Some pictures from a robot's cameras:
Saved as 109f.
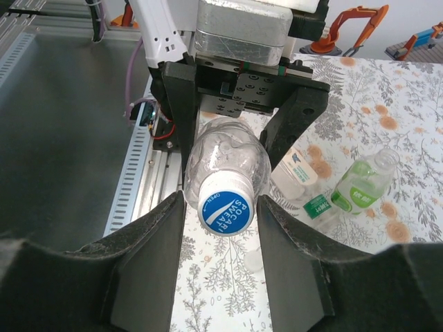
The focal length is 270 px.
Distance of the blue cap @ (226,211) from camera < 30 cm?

Yes

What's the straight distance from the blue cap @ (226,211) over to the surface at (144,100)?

Close to 54.2 cm.

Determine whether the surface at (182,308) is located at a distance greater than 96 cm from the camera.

No

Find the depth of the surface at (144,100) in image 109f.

61.9 cm.

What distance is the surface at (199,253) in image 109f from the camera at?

45.0 cm.

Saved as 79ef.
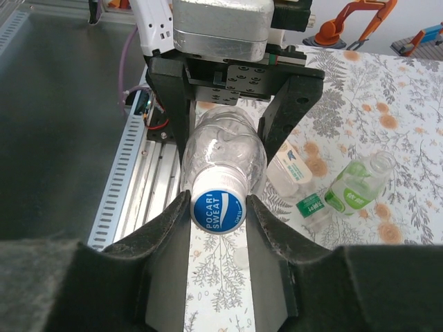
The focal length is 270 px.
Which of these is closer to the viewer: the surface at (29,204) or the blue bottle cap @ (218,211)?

The blue bottle cap @ (218,211) is closer to the camera.

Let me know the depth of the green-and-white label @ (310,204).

The green-and-white label @ (310,204) sits about 44.9 cm away.

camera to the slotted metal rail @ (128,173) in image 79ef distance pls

Around 50.6 cm.

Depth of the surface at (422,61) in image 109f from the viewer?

The camera is 80.9 cm from the surface at (422,61) in image 109f.

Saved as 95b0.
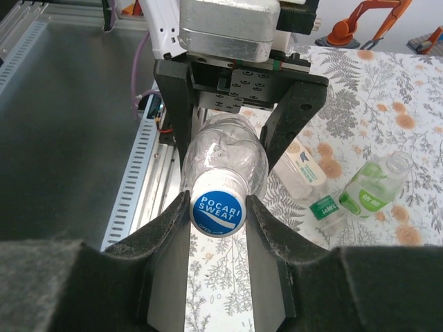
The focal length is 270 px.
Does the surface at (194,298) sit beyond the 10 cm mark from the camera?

No

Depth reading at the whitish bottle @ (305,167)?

Maybe 45.5 cm.

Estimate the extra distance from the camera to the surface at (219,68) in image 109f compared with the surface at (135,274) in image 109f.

The gap is 11.5 cm.

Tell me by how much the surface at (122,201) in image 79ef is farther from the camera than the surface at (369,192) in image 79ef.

Close to 9.0 cm.

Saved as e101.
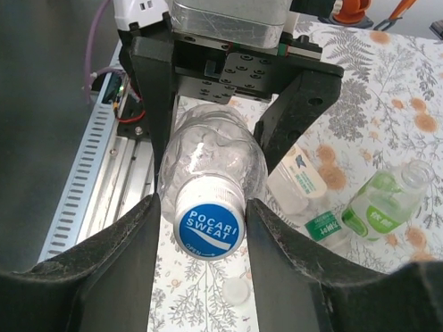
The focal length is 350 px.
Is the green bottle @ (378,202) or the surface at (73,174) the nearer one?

Closer: the green bottle @ (378,202)

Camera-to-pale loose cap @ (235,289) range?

Looks like 44.6 cm.

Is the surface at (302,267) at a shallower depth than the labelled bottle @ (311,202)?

Yes

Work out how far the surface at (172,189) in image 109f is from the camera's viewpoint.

The depth is 51.1 cm.

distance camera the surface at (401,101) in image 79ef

That's 63.5 cm.

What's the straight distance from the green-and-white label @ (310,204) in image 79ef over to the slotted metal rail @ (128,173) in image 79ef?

I get 32.9 cm.

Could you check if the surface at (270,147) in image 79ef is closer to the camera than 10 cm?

No

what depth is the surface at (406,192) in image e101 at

Roughly 38.5 cm.

